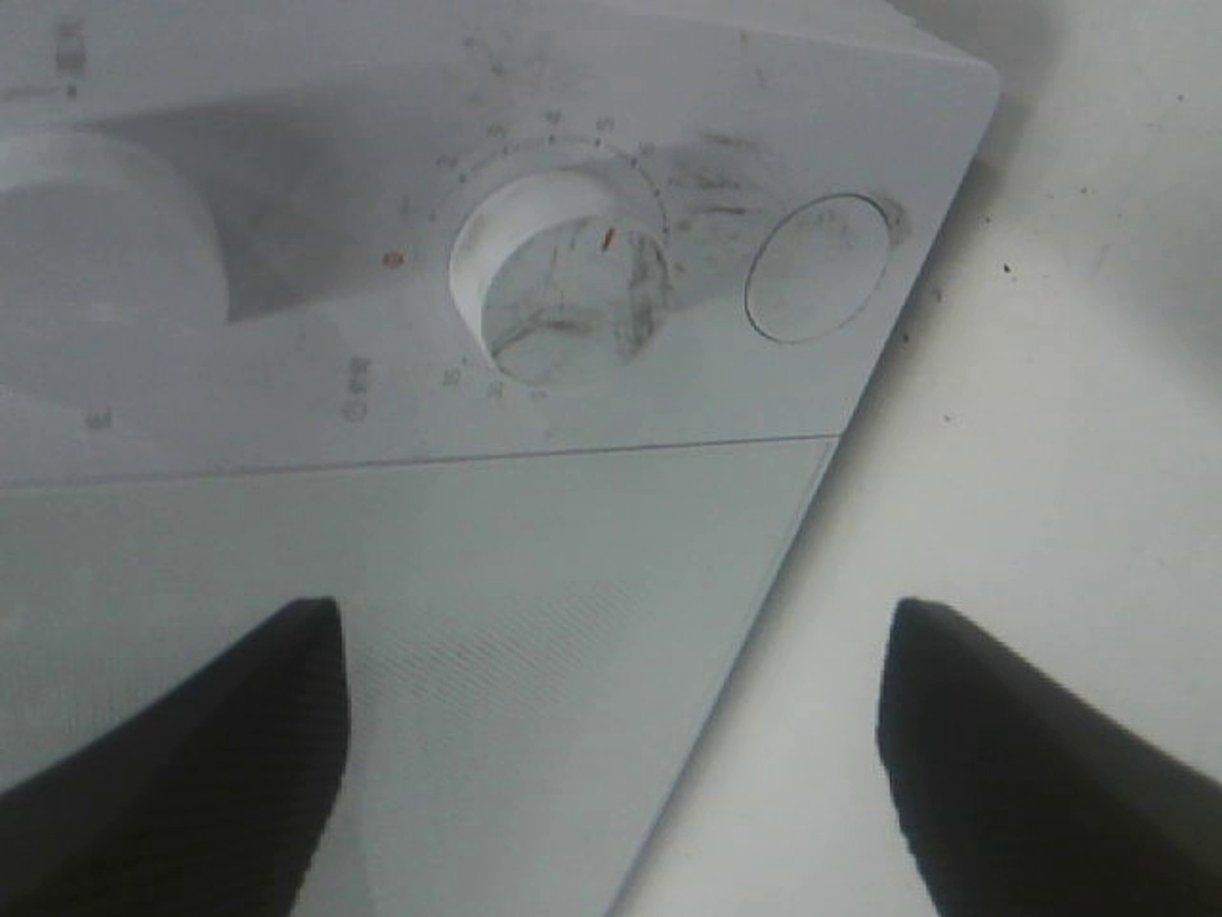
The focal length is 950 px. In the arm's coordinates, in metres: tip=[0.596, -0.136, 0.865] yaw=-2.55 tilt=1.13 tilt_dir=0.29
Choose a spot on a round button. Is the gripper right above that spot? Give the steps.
Round button: at (821, 266)
Going straight down, the gripper lands at: (1215, 566)
Error right in the image ≈ -0.057 m
Error up in the image ≈ 0.057 m
Image right, in the arm's axes = (cos(yaw), sin(yaw)) = (cos(-2.55), sin(-2.55)) = (-0.830, -0.558)
Image up, in the arm's axes = (-sin(yaw), cos(yaw)) = (0.558, -0.830)
Move = error right * image right + error up * image up = -0.057 * (-0.830, -0.558) + 0.057 * (0.558, -0.830) = (0.079, -0.016) m
Goal = tip + move = (0.596, -0.136) + (0.079, -0.016) = (0.675, -0.152) m
Length of the move = sqrt(0.079^2 + (-0.016)^2) = 0.081 m
Lined up (within 0.02 m)? 0.081 >= 0.02, so no
